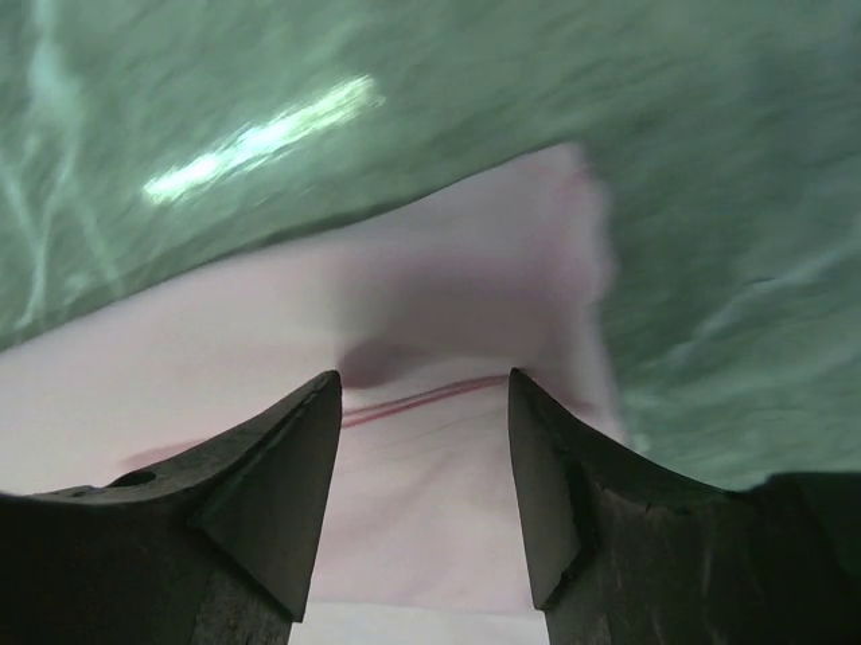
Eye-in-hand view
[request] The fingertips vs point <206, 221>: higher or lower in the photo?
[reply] lower
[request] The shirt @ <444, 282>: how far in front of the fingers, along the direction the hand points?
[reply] 0.017 m
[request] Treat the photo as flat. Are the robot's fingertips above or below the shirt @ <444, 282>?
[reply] below
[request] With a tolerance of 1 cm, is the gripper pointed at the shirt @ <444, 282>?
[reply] nope
